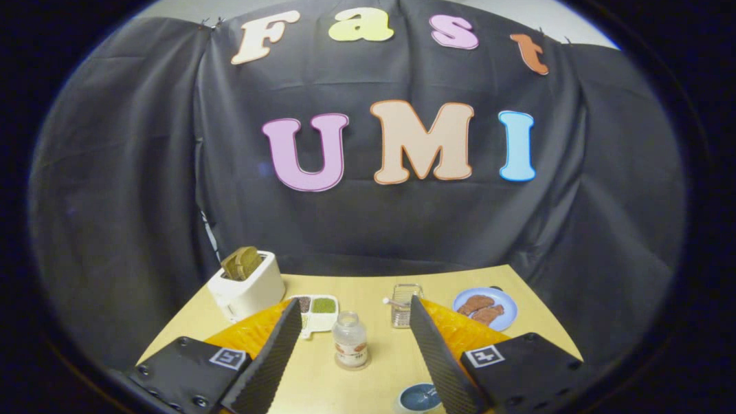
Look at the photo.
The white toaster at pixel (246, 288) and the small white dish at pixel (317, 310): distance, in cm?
About 20.4 centimeters.
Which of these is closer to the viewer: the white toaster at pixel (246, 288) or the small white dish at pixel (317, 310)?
That would be the white toaster.
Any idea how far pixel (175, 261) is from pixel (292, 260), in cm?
~51.6 centimeters
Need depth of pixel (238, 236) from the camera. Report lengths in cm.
80.2 centimeters, roughly.
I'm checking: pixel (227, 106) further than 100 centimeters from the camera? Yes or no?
No
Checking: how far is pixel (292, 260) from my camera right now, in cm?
Its depth is about 83.5 centimeters.
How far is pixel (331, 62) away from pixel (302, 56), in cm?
I'd say 11.7 centimeters.
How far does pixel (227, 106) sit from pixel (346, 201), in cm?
Roughly 62.3 centimeters.
